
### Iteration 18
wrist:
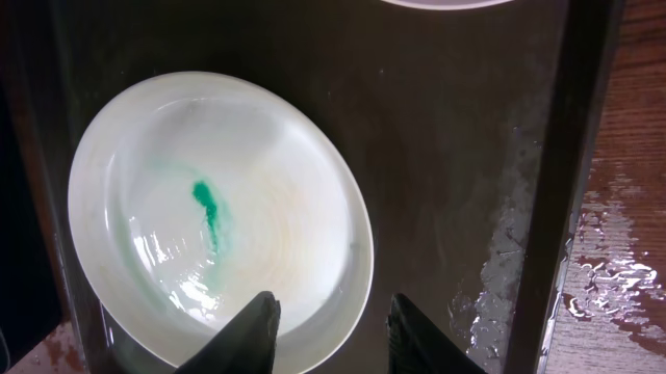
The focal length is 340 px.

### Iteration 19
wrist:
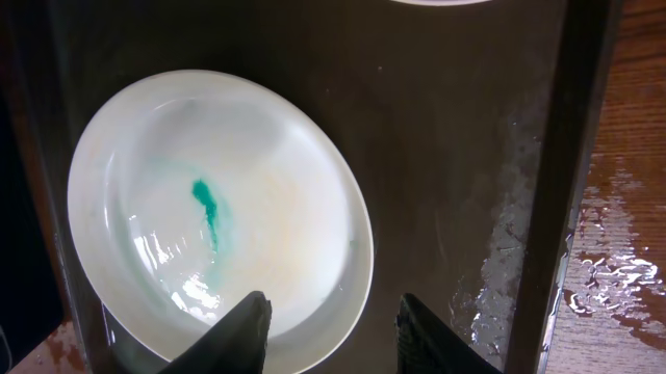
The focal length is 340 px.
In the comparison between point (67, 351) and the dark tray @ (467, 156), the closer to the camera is the dark tray @ (467, 156).
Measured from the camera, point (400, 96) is 17.4 cm away.
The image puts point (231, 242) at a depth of 20.8 cm.
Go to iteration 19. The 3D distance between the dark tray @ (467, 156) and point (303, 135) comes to 8.7 cm.
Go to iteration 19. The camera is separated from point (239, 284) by 21.6 cm.
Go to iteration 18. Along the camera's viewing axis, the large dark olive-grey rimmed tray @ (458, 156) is 17.5 cm out.
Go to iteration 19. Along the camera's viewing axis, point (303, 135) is 18.2 cm out.
